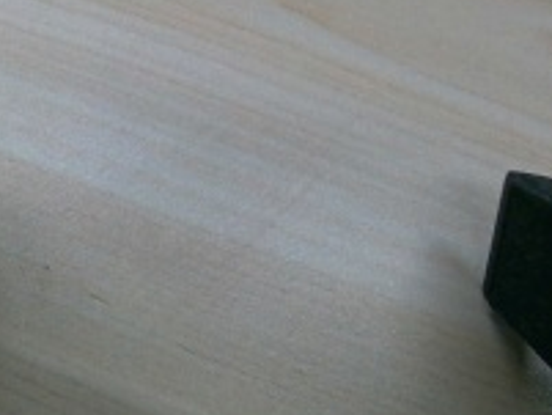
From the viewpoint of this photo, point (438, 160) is 6 in away.
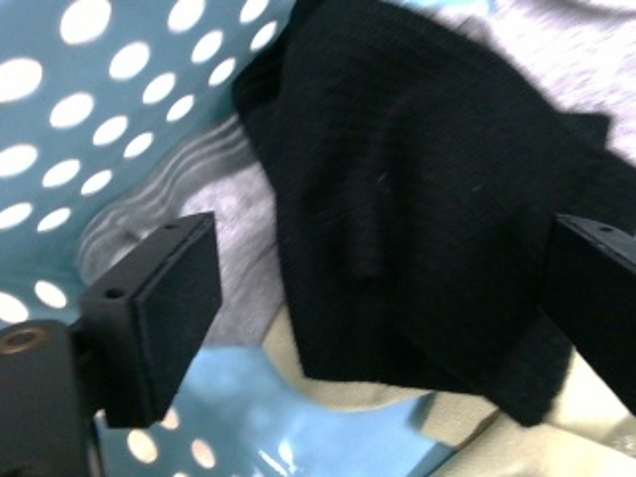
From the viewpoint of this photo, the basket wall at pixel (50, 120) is 3 in away.
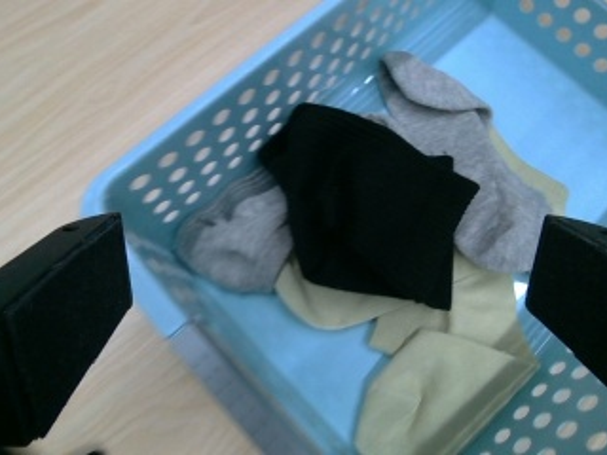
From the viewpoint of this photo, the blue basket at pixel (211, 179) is 9 in away.
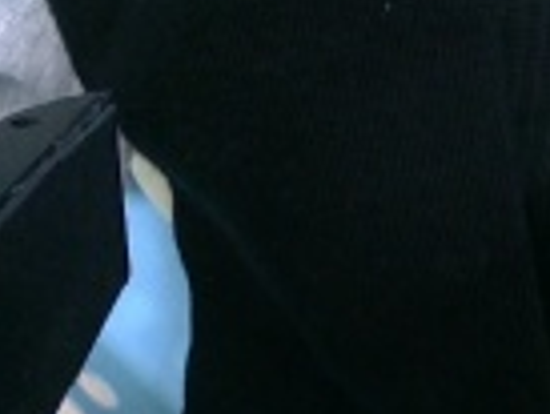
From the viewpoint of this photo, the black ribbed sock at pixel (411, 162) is 5 in away.
